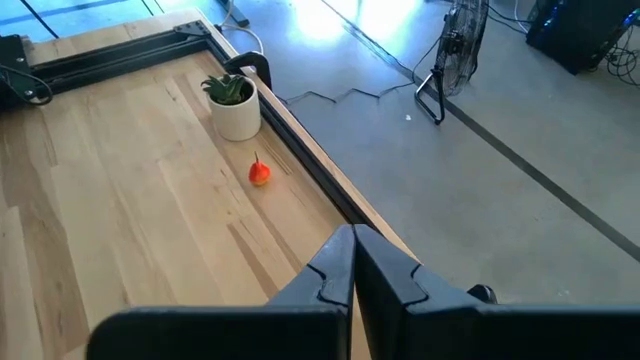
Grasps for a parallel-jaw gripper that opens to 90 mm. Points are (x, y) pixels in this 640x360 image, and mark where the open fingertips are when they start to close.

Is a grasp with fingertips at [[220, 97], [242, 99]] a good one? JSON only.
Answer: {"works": false, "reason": "too_narrow"}

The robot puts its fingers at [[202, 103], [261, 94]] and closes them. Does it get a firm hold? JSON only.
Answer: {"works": true}

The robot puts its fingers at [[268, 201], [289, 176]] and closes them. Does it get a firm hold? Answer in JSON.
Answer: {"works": false, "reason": "misses"}

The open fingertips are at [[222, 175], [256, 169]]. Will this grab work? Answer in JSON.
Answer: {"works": false, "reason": "finger_hits_object"}

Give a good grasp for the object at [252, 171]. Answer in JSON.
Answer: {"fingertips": [[242, 181], [276, 175]]}

